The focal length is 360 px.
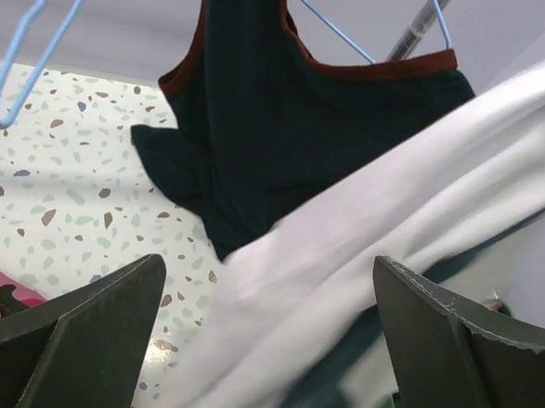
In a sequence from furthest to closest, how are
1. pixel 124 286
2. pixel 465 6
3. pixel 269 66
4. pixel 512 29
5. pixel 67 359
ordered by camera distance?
pixel 512 29, pixel 465 6, pixel 269 66, pixel 124 286, pixel 67 359

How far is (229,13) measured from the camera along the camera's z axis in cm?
39.6

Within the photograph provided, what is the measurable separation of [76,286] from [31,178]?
0.177 m

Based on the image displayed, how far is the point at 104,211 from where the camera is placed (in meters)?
0.539

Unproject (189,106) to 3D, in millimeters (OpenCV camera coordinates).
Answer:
(-117, -139, 519)

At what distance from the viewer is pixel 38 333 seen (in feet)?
0.249

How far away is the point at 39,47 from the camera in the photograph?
24.91 inches

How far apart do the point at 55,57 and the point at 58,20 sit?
0.216 ft

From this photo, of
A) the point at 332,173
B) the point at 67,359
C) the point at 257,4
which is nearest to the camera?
the point at 67,359

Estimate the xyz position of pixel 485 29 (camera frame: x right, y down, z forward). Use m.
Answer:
(0.434, -0.358, 0.715)

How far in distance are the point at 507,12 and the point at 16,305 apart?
0.935 meters

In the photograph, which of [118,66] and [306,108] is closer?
[306,108]

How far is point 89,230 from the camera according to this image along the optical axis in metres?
0.518

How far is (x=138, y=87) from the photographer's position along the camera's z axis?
68.0 cm

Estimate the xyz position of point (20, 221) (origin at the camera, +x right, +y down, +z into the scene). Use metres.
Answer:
(-0.334, 0.023, 0.492)

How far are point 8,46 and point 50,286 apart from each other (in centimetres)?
42.8

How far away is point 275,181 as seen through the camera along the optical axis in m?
0.516

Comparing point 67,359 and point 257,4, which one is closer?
point 67,359

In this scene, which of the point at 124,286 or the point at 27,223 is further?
the point at 27,223

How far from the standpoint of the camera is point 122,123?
0.626 meters

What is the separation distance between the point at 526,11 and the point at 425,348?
86.5cm

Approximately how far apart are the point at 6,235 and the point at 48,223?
0.155 ft

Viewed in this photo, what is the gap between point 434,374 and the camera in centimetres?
8.8
